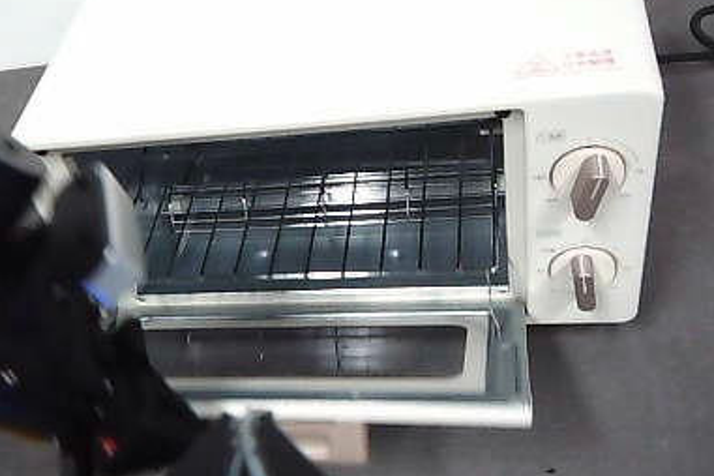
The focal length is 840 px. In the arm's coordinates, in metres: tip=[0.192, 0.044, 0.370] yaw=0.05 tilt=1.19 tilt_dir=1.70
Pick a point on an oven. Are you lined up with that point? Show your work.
Oven: pixel (347, 8)
Where the gripper would land if it went straight down: below the picture
Gap right in the picture ≈ 0.033 m
Gap up in the picture ≈ 0.404 m
Picture right, in the arm's axes = (cos(yaw), sin(yaw)) = (cos(0.05), sin(0.05)) = (0.999, 0.050)
Picture up, in the arm's axes = (-sin(yaw), cos(yaw)) = (-0.050, 0.999)
Move = gap right · picture right + gap up · picture up = 0.033 · (0.999, 0.050) + 0.404 · (-0.050, 0.999) = (0.013, 0.405) m
Target = tip + move = (0.192, 0.044) + (0.013, 0.405) = (0.205, 0.449) m
Length of the move = √(0.013² + 0.405²) = 0.405 m
Lined up (within 0.02 m)? 0.405 ≥ 0.02, so no
